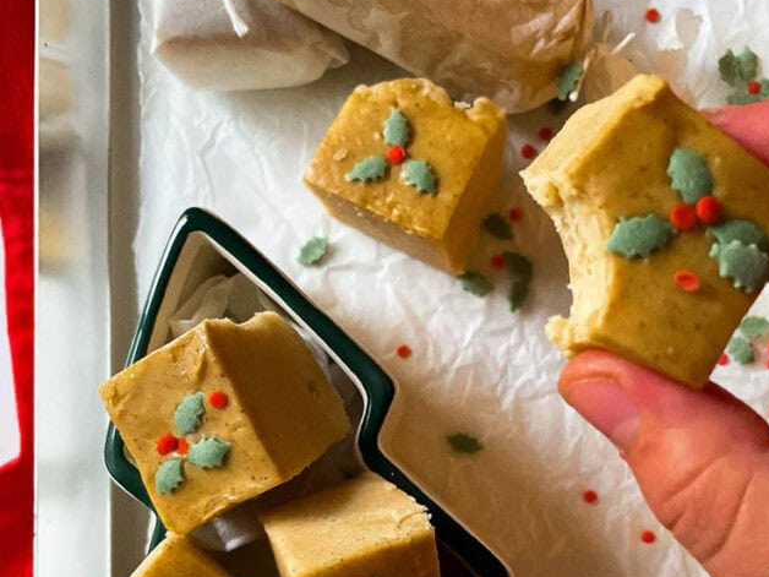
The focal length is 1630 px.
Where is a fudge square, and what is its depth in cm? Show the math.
Position in the image: (660, 229)
Edge pixels: (622, 88), (699, 385)
Size in the image = sqrt((699 - 622)^2 + (385 - 88)^2) = 307 px
Real size ≈ 4.9 cm
Distance from the camera = focal length * real size / size in the image = 1630 * 4.9 / 307 = 26.0 cm
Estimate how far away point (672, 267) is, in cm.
26.3
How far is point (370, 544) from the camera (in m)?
0.298
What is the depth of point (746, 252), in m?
0.262
